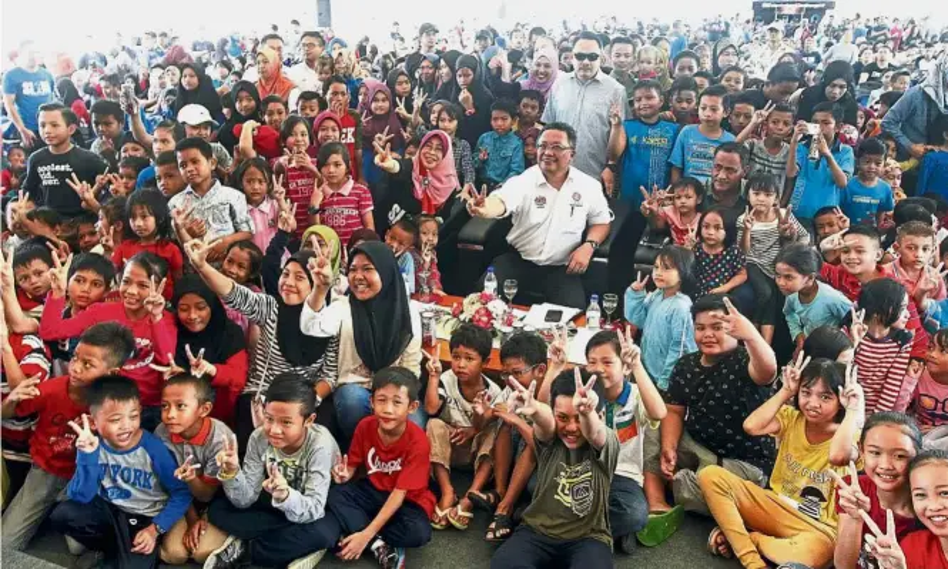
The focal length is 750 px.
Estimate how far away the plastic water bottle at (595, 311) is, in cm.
377.1
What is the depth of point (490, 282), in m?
4.174
